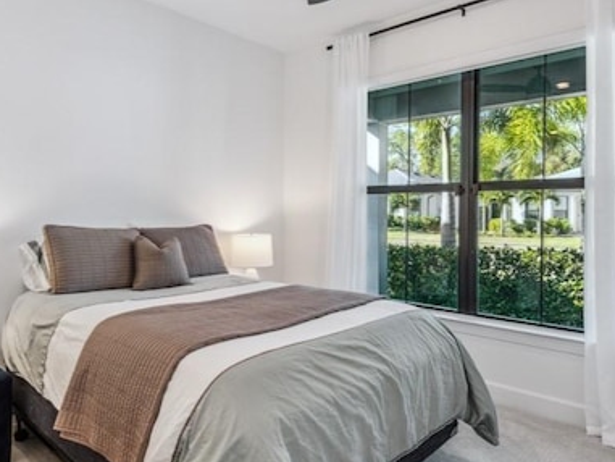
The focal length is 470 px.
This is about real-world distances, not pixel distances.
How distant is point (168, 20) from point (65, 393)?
2.70 m

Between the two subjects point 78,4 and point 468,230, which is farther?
point 468,230

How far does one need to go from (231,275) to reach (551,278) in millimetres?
2092

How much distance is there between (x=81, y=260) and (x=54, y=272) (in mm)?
149

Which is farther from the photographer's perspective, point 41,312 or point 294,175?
point 294,175

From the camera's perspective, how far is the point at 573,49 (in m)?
3.06

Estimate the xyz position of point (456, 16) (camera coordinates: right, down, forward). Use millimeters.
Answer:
(1003, -1476, 3335)

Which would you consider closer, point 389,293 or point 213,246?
point 213,246

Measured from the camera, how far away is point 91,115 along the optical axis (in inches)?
116

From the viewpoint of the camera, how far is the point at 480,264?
345 centimetres

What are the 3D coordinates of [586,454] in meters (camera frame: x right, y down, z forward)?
(1.39, 1.12, 2.58)

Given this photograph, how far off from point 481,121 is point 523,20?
67 cm

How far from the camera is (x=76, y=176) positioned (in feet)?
9.43

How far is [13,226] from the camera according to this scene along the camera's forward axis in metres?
2.58

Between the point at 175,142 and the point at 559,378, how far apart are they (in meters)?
2.96

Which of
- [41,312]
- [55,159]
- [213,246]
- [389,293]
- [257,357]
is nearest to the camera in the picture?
[257,357]

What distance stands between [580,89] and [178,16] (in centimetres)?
278

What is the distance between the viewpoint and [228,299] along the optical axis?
2349 millimetres

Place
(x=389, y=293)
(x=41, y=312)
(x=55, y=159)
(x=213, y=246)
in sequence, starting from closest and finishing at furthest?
(x=41, y=312) → (x=55, y=159) → (x=213, y=246) → (x=389, y=293)

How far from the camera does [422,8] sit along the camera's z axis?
344cm

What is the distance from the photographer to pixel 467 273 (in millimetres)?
3472

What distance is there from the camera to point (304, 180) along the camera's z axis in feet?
14.1

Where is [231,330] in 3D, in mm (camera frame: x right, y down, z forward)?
(-289, 366, 1748)
